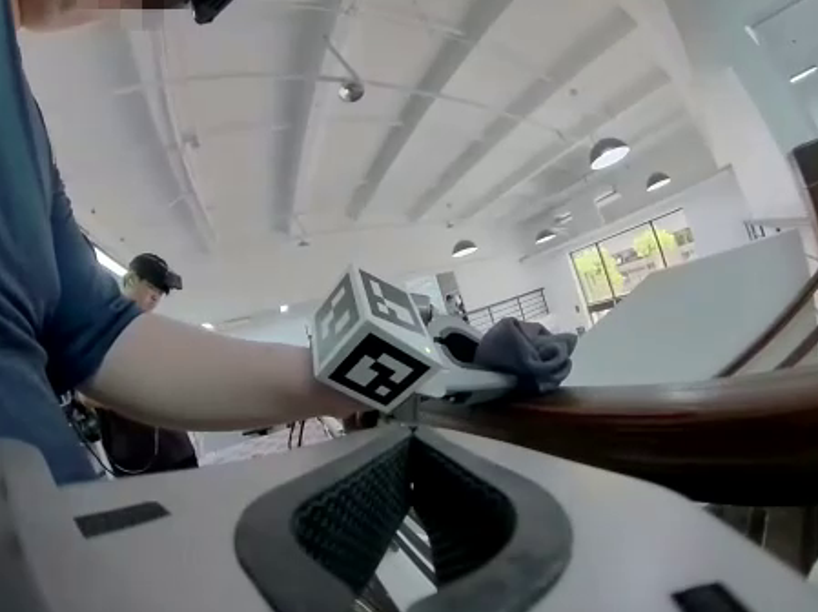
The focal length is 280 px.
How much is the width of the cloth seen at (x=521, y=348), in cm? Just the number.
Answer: 5.8
